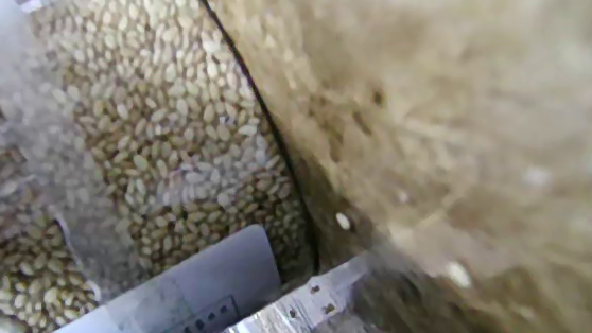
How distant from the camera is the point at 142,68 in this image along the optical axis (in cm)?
8.6

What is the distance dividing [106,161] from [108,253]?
14 millimetres

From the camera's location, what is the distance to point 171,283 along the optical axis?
0.088 metres

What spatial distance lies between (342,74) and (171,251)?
4.0 centimetres

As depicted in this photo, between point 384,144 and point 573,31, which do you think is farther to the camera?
point 384,144

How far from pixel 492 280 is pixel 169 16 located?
2.38 inches

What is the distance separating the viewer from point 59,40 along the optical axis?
3.41 inches

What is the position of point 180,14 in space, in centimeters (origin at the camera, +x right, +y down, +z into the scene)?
(-1.8, -2.4, 9.0)

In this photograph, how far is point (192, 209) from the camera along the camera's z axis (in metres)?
0.087

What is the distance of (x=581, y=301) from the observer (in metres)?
0.047

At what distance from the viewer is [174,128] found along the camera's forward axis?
86 millimetres

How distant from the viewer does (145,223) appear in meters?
0.085

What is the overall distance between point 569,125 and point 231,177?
2.16 inches

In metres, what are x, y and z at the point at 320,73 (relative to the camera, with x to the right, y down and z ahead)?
(0.002, -0.010, 0.068)

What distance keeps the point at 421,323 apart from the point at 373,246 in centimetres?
1.2

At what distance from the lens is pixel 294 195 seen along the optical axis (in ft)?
0.307

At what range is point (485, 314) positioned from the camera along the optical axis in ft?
0.202

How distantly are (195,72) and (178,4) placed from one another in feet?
0.041

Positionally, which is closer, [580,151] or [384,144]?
[580,151]

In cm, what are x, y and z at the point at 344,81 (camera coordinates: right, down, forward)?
(0.5, -0.9, 6.3)
